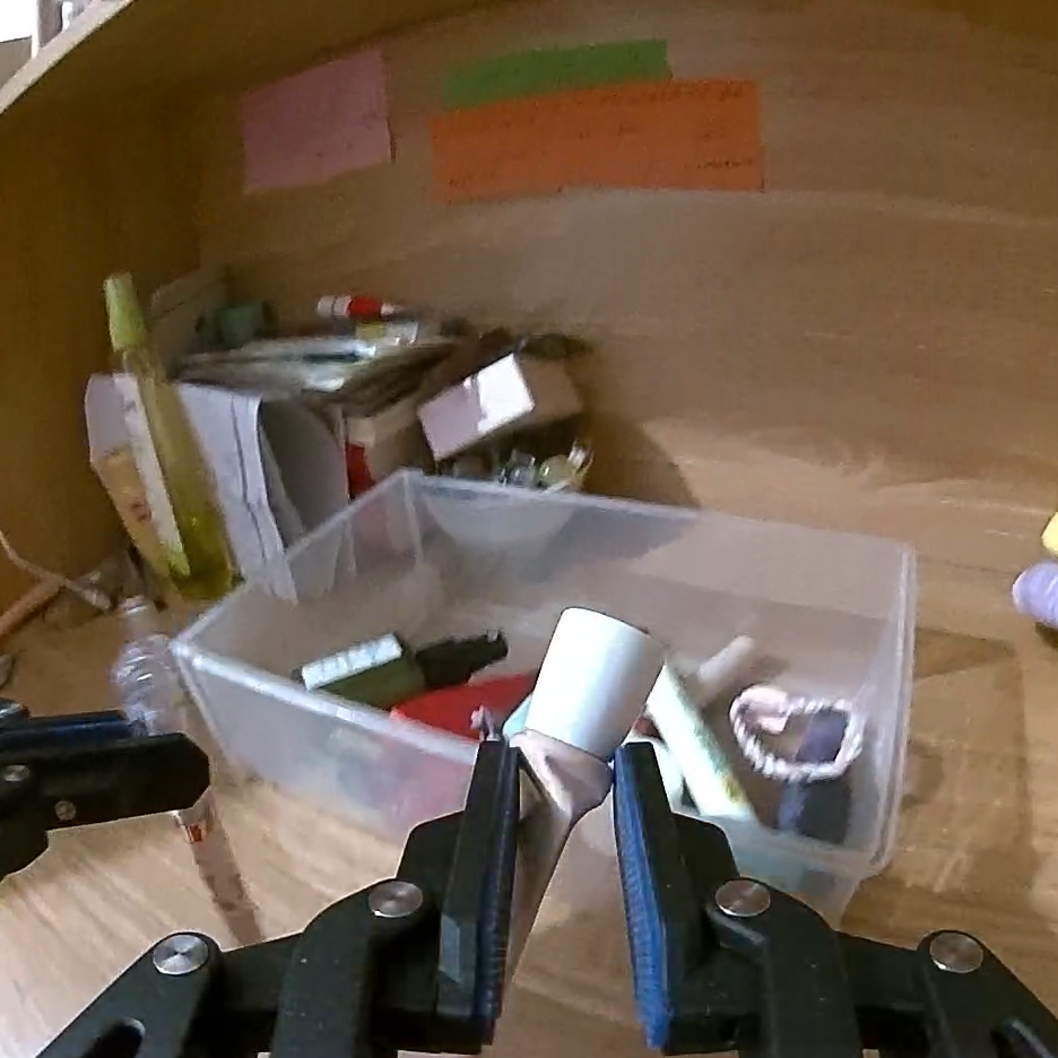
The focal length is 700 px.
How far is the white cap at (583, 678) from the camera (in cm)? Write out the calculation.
Physical size ≈ 2.0 cm
Edge pixels: (542, 663), (644, 702)
Size in pixels = √((644 - 542)² + (702 - 663)²) = 109 px
Depth = focal length · physical size / size in pixels = 700 · 2.0 / 109 = 12.8 cm
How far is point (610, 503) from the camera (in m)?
0.31
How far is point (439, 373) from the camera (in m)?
0.37
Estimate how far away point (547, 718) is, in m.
0.12
